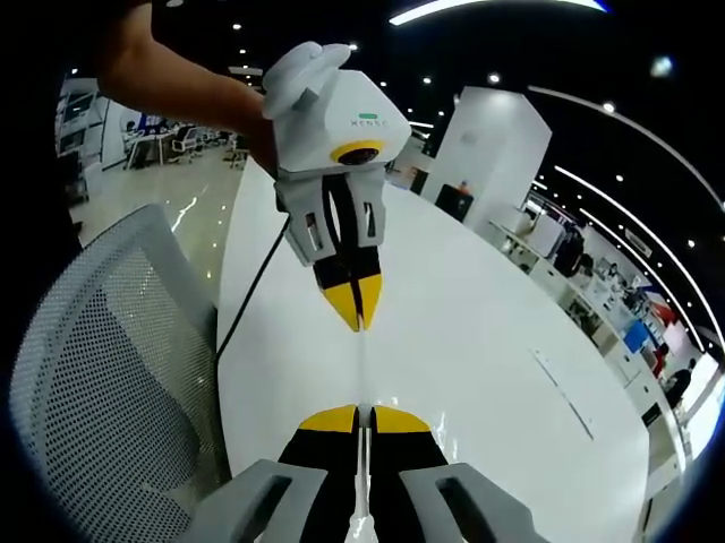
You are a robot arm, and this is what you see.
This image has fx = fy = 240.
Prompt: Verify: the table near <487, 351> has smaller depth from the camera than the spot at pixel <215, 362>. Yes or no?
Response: No

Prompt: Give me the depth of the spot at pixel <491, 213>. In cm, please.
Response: The camera is 233.5 cm from the spot at pixel <491, 213>.

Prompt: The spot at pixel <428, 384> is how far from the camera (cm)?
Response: It's roughly 29.4 cm from the lens.

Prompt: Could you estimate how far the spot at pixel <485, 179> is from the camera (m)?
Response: It's roughly 2.134 m from the lens.

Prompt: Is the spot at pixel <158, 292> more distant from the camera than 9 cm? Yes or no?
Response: Yes

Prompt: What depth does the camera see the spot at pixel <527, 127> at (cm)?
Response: Around 172.4 cm.

